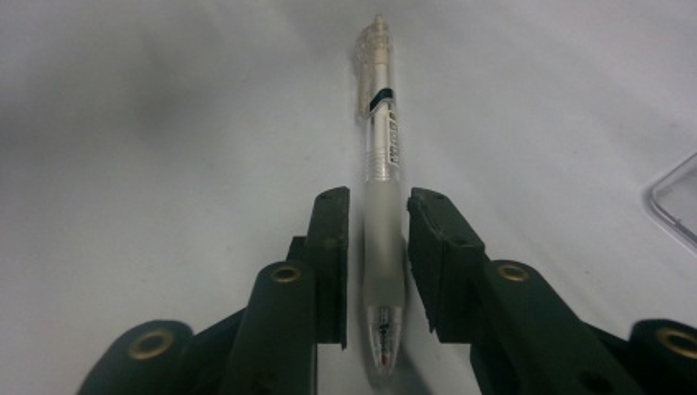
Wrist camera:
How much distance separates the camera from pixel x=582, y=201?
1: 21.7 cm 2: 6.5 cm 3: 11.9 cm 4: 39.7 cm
3
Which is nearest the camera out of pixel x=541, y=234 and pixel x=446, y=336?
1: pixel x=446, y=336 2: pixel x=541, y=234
1
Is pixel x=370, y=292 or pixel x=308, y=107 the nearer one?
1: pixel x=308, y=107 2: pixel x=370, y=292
2
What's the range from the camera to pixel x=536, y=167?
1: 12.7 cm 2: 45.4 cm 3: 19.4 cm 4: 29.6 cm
1
